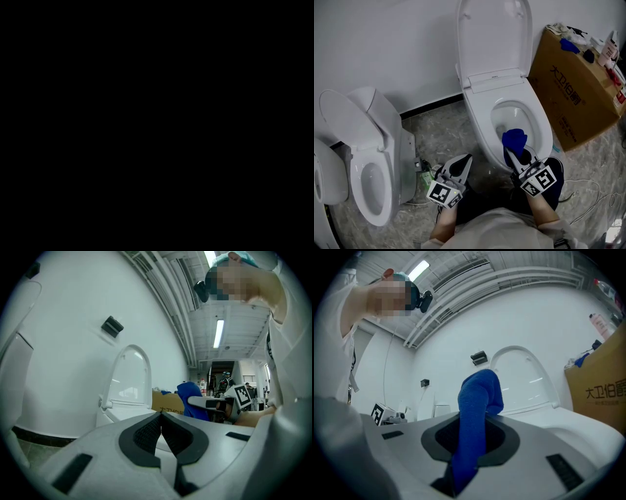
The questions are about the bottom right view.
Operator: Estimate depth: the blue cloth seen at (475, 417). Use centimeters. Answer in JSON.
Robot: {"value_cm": 7.6}
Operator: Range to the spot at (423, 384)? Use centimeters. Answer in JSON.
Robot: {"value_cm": 122.5}
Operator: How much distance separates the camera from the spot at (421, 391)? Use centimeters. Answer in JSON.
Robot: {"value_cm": 138.4}
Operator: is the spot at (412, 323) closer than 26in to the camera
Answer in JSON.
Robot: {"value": false}
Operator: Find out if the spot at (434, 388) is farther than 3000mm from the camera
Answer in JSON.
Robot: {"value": false}
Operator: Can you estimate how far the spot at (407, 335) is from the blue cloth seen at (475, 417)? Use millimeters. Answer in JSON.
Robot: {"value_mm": 3113}
